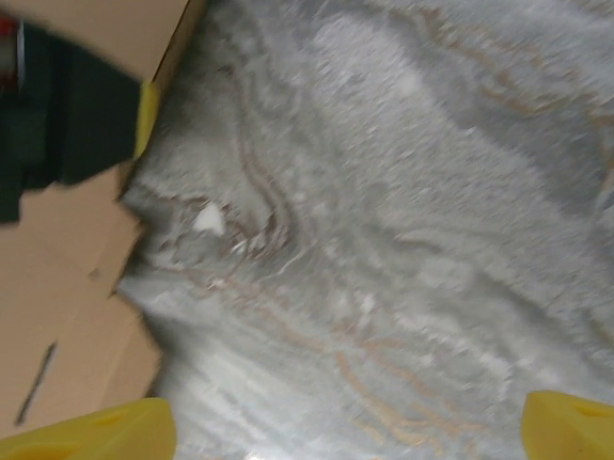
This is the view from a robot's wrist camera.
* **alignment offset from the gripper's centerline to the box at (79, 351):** Left 16.2 cm, then down 8.9 cm.
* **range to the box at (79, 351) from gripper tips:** 22.9 cm.
